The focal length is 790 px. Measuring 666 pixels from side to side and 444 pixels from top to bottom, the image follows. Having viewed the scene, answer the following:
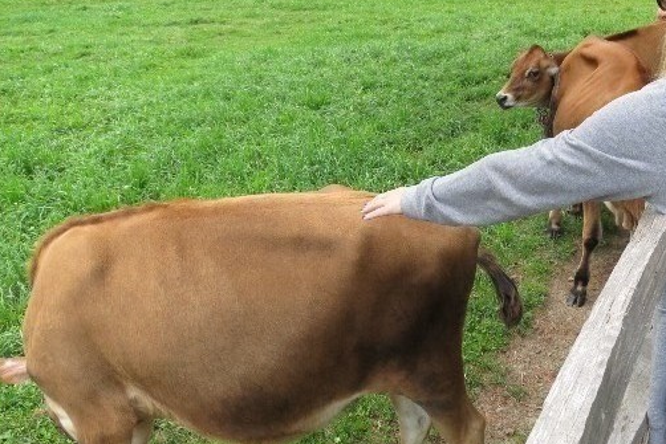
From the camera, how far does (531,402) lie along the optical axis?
415cm

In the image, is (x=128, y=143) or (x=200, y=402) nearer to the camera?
(x=200, y=402)

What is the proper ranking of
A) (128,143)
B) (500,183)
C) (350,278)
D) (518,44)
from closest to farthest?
1. (500,183)
2. (350,278)
3. (128,143)
4. (518,44)

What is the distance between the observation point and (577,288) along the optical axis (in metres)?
5.17

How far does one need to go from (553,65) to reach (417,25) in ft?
23.3

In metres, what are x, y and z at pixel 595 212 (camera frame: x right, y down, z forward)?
(1.79, -0.06, 5.28)

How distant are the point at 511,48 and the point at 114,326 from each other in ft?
28.8

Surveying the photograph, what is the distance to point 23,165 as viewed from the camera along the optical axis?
6.99 m

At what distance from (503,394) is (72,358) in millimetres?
2286

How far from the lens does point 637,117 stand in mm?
1610

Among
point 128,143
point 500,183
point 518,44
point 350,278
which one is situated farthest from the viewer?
point 518,44

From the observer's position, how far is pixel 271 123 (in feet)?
25.6

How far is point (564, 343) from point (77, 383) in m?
2.87

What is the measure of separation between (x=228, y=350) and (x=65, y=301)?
0.66m

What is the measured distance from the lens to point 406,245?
2.87m

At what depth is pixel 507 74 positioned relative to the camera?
9.11 meters

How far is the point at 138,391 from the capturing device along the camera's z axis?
3.03 metres

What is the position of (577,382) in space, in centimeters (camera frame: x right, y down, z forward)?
(48, 31, 151)

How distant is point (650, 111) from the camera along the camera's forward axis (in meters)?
1.60

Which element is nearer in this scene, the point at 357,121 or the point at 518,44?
the point at 357,121

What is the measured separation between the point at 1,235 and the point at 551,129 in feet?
14.5

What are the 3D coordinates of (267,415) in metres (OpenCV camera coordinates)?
(-0.24, 0.72, 2.96)

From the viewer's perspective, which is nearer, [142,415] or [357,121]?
[142,415]
